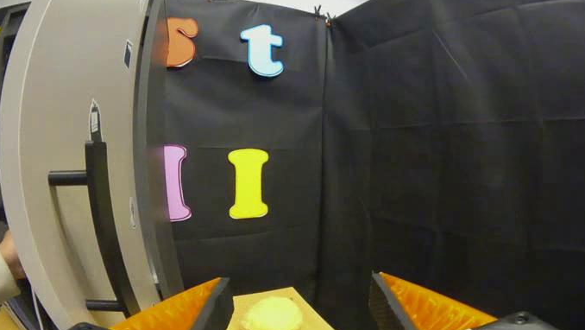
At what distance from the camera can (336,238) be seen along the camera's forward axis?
0.965 meters

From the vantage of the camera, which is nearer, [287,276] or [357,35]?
[357,35]

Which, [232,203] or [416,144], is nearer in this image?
[416,144]

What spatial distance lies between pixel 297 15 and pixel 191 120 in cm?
64.6

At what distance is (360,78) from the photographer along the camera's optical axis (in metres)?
0.846

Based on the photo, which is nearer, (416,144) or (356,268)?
(416,144)

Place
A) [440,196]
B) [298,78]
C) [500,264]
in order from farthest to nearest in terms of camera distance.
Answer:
[298,78]
[440,196]
[500,264]

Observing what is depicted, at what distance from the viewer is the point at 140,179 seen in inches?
13.34

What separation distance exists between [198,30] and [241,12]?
7.41 inches

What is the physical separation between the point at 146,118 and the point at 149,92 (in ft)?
0.161

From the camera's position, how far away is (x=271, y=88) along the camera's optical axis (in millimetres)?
926

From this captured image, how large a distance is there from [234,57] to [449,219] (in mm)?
854

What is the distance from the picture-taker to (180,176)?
813mm

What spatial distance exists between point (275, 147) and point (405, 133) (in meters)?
0.440

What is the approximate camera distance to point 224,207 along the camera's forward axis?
879 mm

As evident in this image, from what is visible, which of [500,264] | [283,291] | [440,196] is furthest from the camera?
[283,291]

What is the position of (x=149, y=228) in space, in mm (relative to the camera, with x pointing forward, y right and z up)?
(344, -202, -104)

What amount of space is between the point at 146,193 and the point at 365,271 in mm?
752

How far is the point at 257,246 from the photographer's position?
0.933 m

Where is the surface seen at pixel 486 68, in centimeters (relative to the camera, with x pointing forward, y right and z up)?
(45.1, 41.8, 23.0)

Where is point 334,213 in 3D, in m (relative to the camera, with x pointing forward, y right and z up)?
(0.977, 0.152, -0.202)

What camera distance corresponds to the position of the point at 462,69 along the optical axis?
509mm

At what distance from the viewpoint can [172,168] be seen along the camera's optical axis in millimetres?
801
